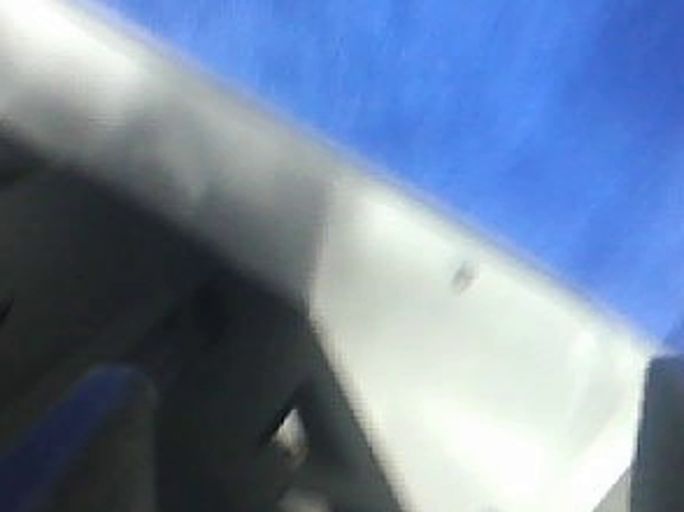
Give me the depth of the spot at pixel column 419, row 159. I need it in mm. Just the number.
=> 202
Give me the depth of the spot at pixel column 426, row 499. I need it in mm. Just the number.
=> 280
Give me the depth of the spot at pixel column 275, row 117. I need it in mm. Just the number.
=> 215
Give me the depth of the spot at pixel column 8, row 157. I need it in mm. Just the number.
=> 247
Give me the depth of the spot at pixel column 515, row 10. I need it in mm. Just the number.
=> 174
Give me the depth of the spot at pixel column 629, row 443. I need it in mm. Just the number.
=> 232
